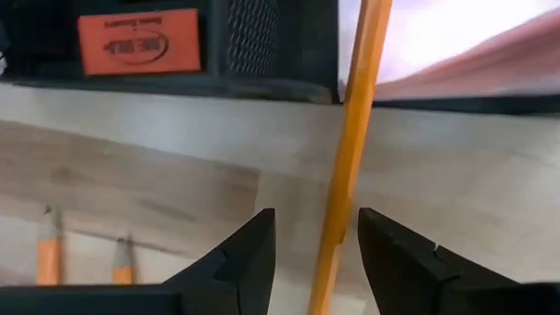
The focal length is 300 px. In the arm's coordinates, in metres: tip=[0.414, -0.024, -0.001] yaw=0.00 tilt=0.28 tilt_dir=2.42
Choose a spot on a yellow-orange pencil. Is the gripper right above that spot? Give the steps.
Yellow-orange pencil: pixel (49, 233)
Going straight down, the gripper lands at: (322, 218)
Gap right in the image ≈ -0.122 m
Gap up in the image ≈ -0.016 m
Image right, in the arm's axes = (cos(yaw), sin(yaw)) = (cos(0.00), sin(0.00)) = (1.000, 0.000)
Image up, in the arm's axes = (-sin(yaw), cos(yaw)) = (0.000, 1.000)
Move = gap right × image right + gap up × image up = -0.122 × (1.000, 0.000) + (-0.016) × (0.000, 1.000) = (-0.122, -0.016) m
New position = tip + move = (0.414, -0.024) + (-0.122, -0.016) = (0.292, -0.040) m
Distance to move = √((-0.122)² + (-0.016)²) = 0.123 m
Lined up (within 0.02 m)? 0.123 ≥ 0.02, so no
